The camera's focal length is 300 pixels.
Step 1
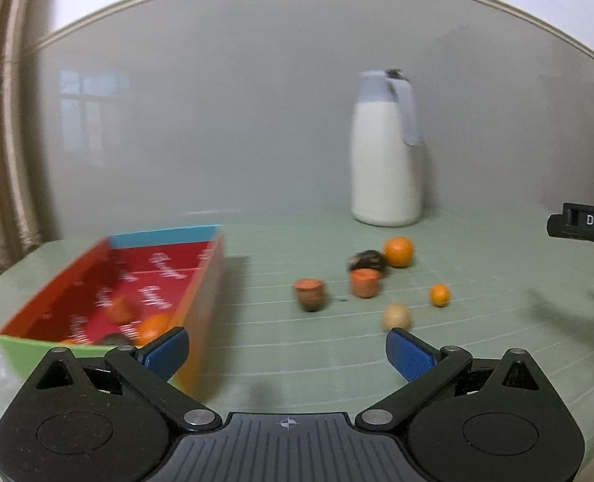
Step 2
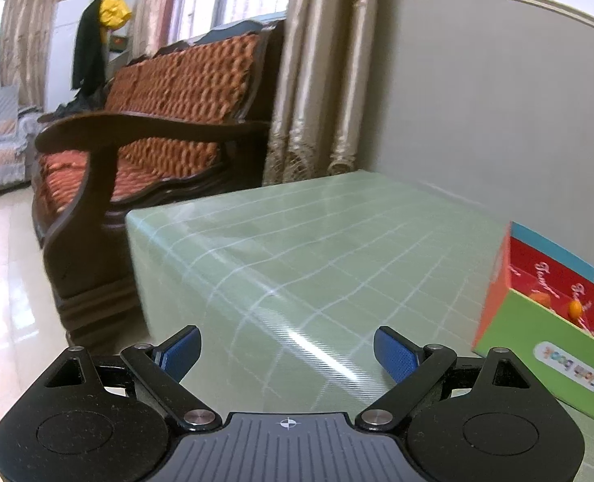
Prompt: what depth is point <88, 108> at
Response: Around 147.0 cm.

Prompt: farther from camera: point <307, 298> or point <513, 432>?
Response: Probably point <307, 298>.

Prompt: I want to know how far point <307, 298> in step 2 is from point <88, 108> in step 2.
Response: They're about 204.5 cm apart.

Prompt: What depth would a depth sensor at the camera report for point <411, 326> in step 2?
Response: Somewhere near 20.2 cm.

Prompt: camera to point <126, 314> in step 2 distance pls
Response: It's 64.4 cm away.

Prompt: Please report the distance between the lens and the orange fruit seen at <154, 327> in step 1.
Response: The camera is 19.5 cm from the orange fruit seen at <154, 327> in step 1.

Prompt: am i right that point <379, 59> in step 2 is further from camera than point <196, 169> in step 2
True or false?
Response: false

